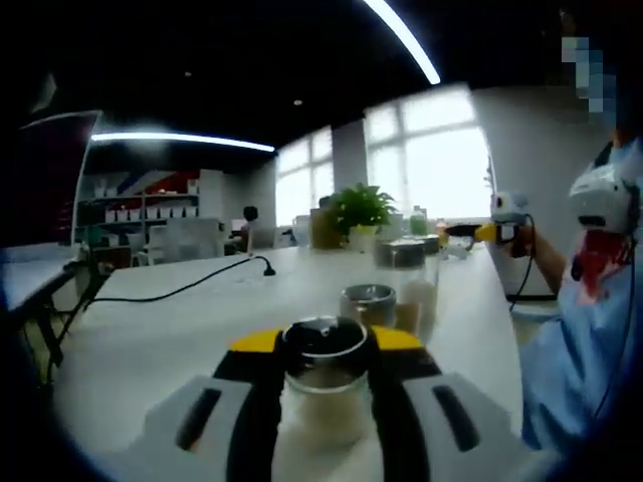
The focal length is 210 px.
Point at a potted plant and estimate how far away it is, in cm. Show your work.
Location: (358, 210)
Edges: (340, 233), (377, 187)
Span in the image = √((377 - 340)² + (233 - 187)²) = 59 px
Actual span ≈ 33.4 cm
Depth = focal length · actual span / span in the image = 210 · 33.4 / 59 = 118.9 cm
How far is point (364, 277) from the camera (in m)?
0.55
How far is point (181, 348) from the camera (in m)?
0.19
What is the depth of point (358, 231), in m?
1.06
